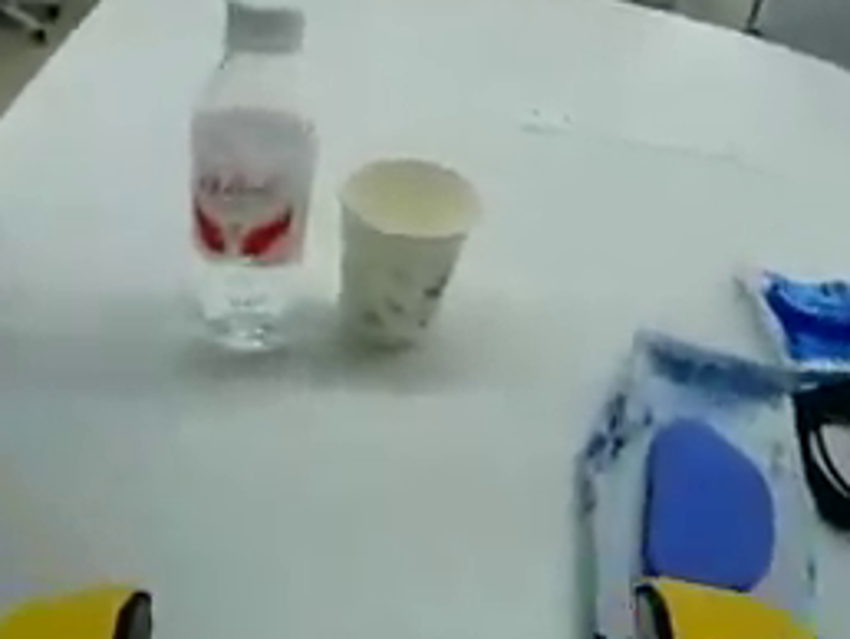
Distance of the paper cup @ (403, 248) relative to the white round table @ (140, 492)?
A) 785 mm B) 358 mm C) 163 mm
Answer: C
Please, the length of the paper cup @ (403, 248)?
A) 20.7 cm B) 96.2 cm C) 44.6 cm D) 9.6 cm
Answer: D
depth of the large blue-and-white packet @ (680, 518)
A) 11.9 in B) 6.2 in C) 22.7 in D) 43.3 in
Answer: A
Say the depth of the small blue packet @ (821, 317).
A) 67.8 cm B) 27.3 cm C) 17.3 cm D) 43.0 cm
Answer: D
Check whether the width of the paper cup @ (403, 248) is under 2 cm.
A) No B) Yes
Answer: A
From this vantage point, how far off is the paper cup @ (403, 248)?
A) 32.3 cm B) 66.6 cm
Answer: A
